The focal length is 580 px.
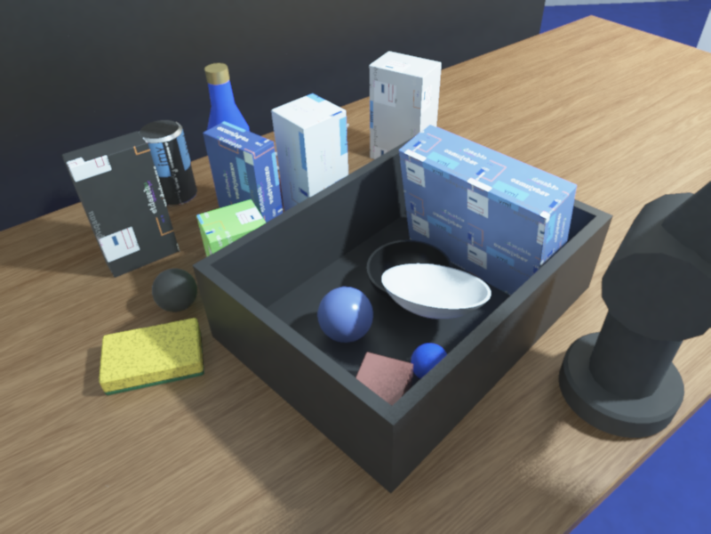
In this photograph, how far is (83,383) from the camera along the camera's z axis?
0.685m

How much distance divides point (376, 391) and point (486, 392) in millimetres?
131

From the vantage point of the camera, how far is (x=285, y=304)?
76.9 cm

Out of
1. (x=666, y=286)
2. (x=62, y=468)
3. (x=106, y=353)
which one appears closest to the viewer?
(x=666, y=286)

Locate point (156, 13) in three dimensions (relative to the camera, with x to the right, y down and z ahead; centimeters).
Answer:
(-35.1, -44.6, 103.1)

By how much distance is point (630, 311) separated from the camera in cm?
52.5

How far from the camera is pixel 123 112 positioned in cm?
108.7

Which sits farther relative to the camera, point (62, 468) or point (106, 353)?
point (106, 353)

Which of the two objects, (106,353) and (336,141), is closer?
(106,353)

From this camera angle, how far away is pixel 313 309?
762mm

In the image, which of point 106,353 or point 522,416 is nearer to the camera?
point 522,416

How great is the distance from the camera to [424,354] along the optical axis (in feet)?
2.130

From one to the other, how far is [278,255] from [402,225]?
23.3 cm

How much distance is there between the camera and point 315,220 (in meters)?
0.755

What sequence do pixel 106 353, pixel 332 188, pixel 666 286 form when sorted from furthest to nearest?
pixel 332 188, pixel 106 353, pixel 666 286

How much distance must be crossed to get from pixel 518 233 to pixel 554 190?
62 millimetres

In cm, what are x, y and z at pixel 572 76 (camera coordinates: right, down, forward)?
(47.2, -41.2, 126.9)

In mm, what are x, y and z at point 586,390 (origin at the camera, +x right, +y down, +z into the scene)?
(245, 131, 620)

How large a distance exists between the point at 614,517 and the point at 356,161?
1002 millimetres

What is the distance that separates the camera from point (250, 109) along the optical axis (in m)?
1.250

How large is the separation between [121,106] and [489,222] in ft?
2.439

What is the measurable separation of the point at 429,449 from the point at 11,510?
41.8cm

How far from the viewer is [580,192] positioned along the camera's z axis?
3.108 ft
